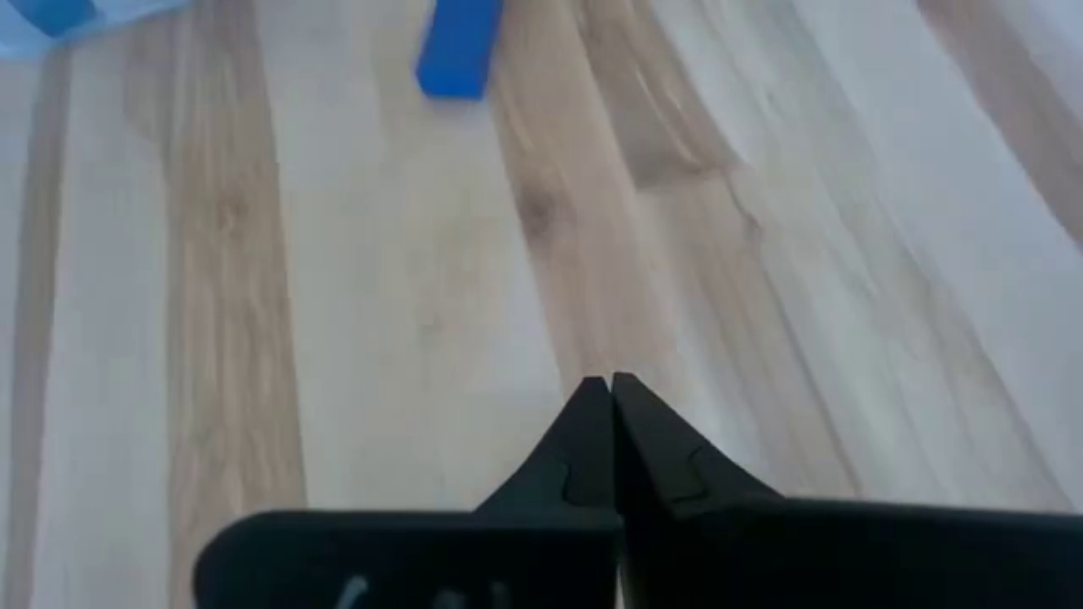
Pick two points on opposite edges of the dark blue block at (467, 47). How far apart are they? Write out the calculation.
Real size: about 2.6 cm
Edge pixels: (426, 39), (491, 53)
Apparent size = sqrt((491 - 426)^2 + (53 - 39)^2) = 66 px
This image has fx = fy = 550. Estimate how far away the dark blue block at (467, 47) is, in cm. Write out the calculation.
Distance from the camera = focal length * real size / apparent size = 550 * 2.6 / 66 = 21.7 cm
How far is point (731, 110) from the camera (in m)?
0.206
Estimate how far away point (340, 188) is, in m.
0.208
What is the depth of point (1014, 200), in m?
0.185
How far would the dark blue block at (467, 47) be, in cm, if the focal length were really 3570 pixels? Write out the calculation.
Distance from the camera = focal length * real size / apparent size = 3570 * 2.6 / 66 = 140.6 cm
